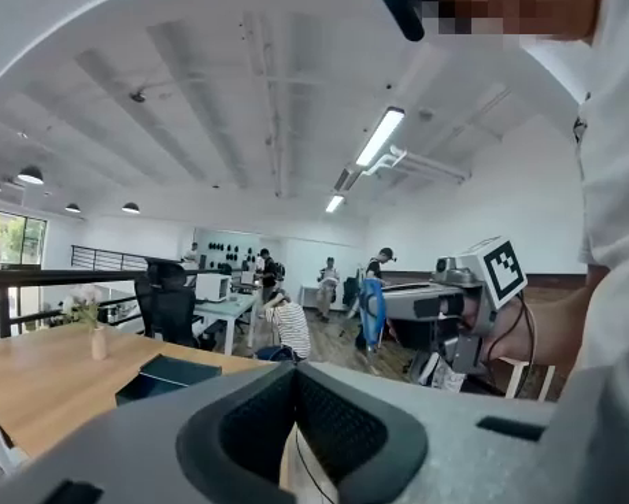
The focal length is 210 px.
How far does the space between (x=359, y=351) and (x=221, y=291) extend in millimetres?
2418

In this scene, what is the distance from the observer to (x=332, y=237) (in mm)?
5781

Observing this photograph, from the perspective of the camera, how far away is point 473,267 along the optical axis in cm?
20.9

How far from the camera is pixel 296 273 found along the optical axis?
555.2 centimetres

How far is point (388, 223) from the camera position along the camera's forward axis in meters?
5.284

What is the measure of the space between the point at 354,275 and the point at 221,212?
412.4 centimetres

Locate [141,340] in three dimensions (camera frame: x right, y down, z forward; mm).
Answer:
(-843, 435, 761)

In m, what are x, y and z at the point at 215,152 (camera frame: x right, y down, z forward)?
(-2.257, -2.380, 4.294)

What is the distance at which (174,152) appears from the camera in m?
4.125

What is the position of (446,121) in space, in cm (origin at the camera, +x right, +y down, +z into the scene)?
(171.6, -167.7, 224.9)

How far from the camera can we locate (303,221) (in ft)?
18.684

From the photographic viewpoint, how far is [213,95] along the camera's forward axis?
250.4cm

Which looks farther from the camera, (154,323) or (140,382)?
(154,323)

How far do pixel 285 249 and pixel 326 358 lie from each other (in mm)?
3362

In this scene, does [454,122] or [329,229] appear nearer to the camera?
[454,122]

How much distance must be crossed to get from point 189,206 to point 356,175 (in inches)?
182.79

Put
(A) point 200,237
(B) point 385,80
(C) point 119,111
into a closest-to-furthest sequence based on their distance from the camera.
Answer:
(B) point 385,80
(C) point 119,111
(A) point 200,237

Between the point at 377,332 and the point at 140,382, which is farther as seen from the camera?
the point at 140,382

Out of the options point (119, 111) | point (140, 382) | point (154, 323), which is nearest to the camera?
point (140, 382)

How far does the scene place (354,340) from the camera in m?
3.692

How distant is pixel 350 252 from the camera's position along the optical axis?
229.90 inches

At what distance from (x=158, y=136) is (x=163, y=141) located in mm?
224

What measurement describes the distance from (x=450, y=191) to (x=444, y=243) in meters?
0.863
